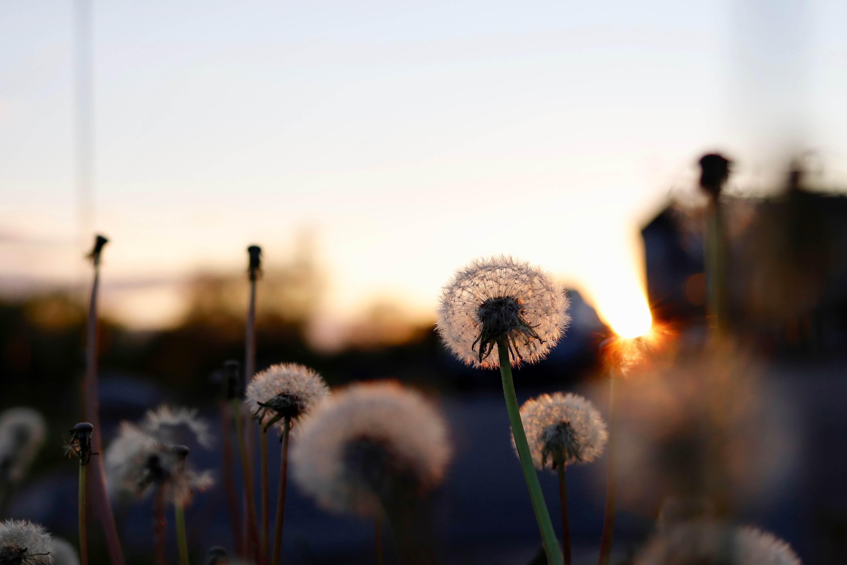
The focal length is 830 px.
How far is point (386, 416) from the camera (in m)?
0.385
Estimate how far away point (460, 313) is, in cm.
30.1
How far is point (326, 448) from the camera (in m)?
0.380
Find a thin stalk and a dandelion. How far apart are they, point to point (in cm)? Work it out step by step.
Thin stalk: pixel (230, 480), depth ≈ 37.5 cm
Dandelion: pixel (501, 312), depth ≈ 28.5 cm
Offset across the image ≈ 13.9 cm
Depth offset = 37.5 - 28.5 = 9.0 cm
Total distance = √(offset across the image² + depth offset²) = √(13.9² + 9.0²) = 16.6 cm
